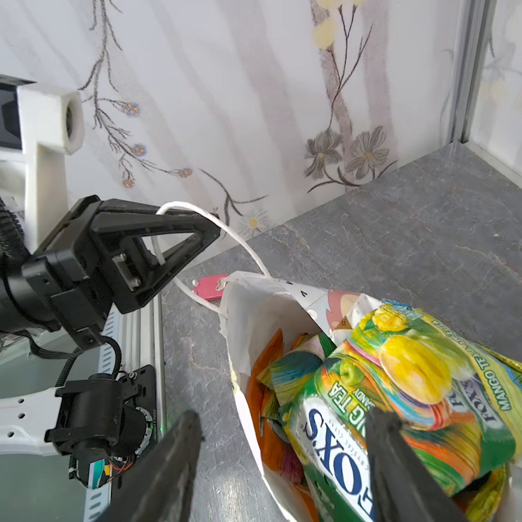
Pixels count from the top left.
1. Compute the distance along the gripper's forward axis from the finger tips to the green packet.
0.054 metres
2. Where does the green packet sit, left or right, with respect to the gripper?
right
3. If I want the fingers aimed exactly at the white bracket seen at (29,177), how do I shift them without going forward?
left: 0.137 metres; up: 0.047 metres
